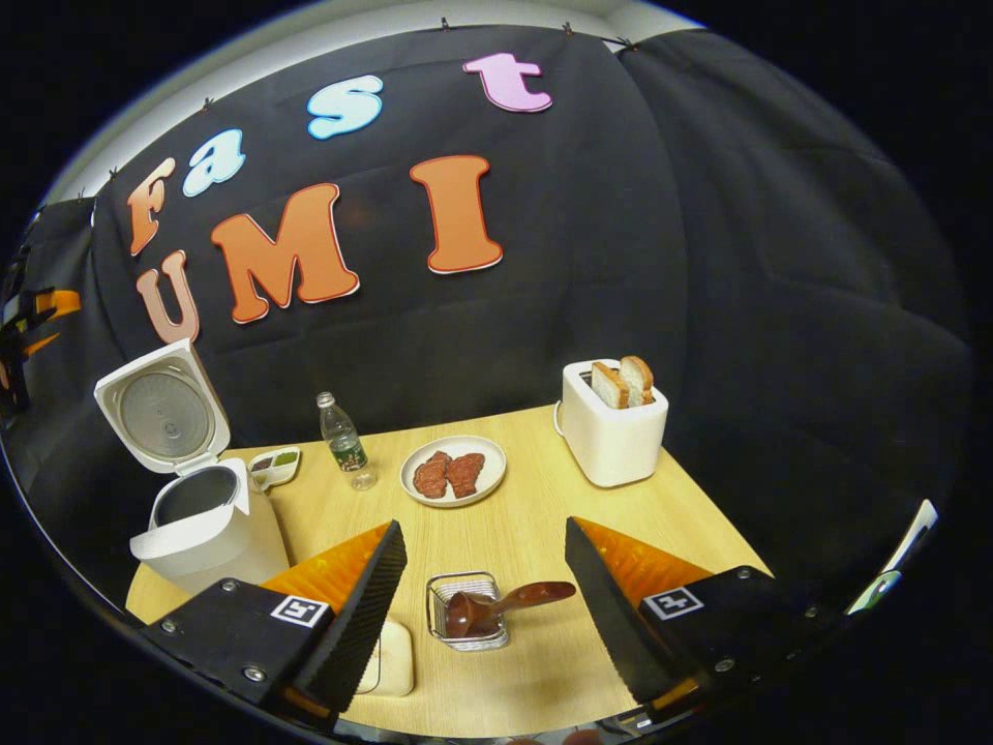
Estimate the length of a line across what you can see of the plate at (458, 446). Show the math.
Physical size: about 20.6 cm
Edge pixels: (401, 482), (506, 461)
Size in pixels = sqrt((506 - 401)^2 + (482 - 461)^2) = 107 px
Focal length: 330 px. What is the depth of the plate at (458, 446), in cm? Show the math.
Distance = focal length * physical size / size in pixels = 330 * 20.6 / 107 = 63.5 cm
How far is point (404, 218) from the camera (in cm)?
63.6
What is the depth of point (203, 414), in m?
0.440
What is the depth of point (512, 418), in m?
0.791
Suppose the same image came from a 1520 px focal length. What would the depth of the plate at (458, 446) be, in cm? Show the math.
Distance = focal length * physical size / size in pixels = 1520 * 20.6 / 107 = 292.6 cm
